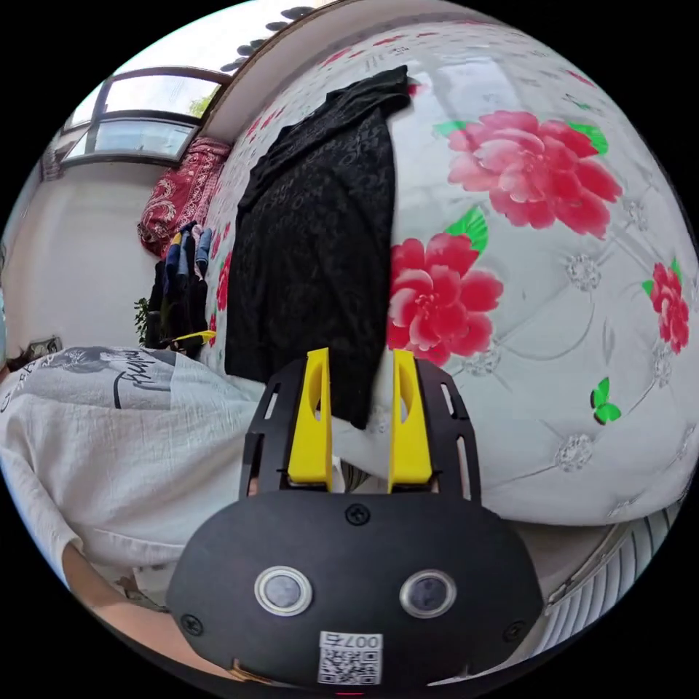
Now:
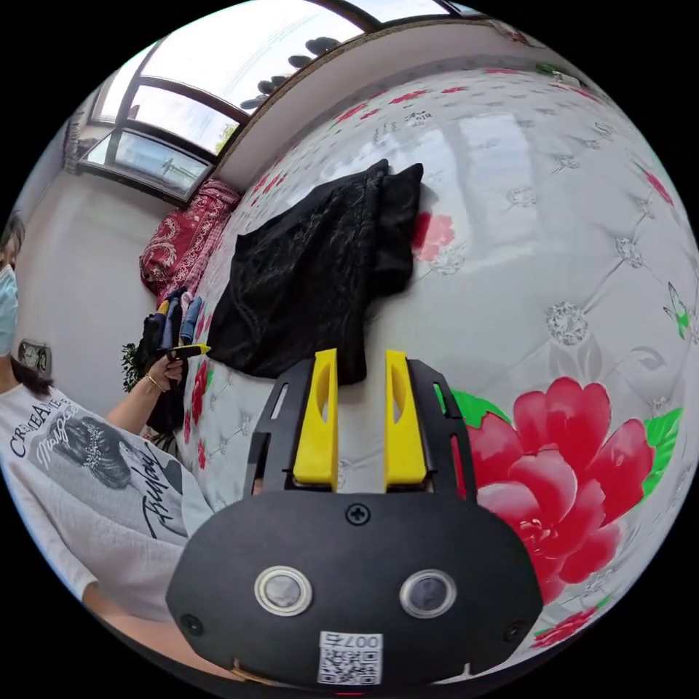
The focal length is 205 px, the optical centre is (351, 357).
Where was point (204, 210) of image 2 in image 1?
[198, 164]
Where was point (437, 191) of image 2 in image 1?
[416, 76]
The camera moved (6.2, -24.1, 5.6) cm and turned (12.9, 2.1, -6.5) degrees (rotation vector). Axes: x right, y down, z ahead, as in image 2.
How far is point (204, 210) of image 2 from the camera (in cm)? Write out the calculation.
In image 1: (198, 164)
Lens distortion: too large to triangulate
Depth ≈ 104.0 cm
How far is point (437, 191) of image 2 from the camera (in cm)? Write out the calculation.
In image 1: (416, 76)
Lens distortion: too large to triangulate
Depth ≈ 16.4 cm
